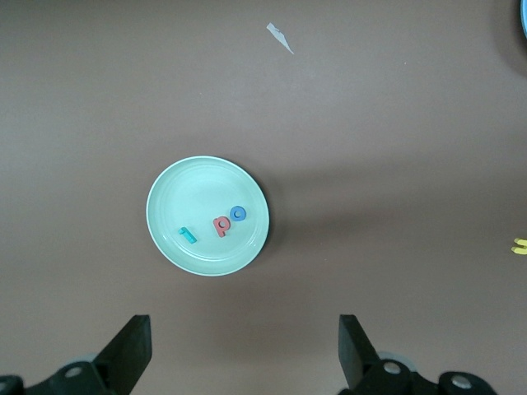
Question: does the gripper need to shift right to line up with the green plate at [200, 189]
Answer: no

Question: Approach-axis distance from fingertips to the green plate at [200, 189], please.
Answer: 35.8 centimeters or so.

